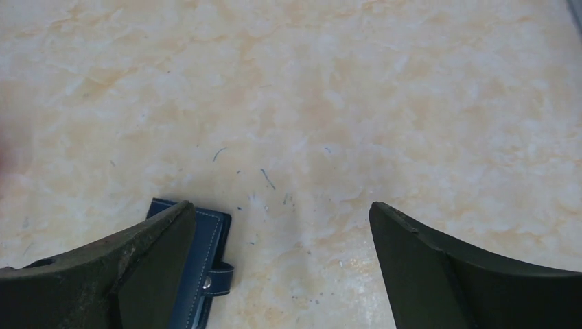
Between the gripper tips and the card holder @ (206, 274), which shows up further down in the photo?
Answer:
the card holder @ (206, 274)
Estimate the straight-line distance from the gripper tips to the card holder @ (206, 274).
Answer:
0.125 m
